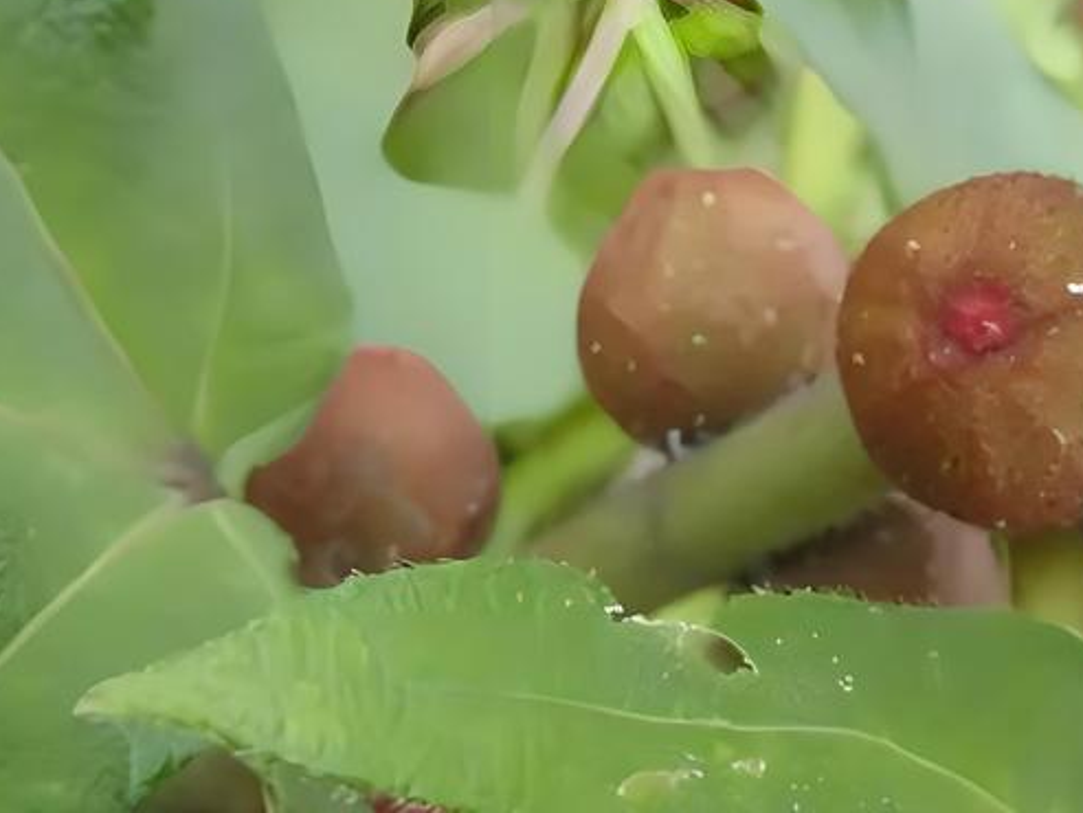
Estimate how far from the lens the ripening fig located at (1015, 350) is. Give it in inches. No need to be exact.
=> About 8 inches.
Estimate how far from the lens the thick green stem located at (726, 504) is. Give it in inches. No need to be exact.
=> About 10 inches.
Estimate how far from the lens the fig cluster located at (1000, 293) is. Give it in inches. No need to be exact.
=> About 9 inches.
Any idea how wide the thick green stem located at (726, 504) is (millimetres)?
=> About 9 millimetres.
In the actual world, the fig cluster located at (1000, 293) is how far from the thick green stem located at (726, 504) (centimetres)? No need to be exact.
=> About 5 centimetres.
